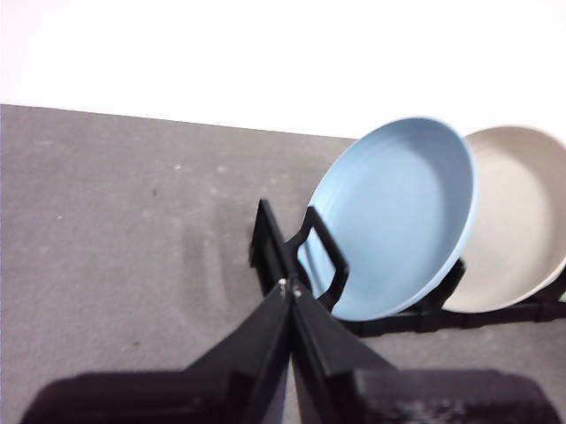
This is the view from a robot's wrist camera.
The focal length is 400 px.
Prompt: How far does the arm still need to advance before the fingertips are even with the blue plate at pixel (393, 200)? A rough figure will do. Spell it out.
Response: Twenty-six centimetres

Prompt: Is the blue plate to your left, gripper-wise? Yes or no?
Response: No

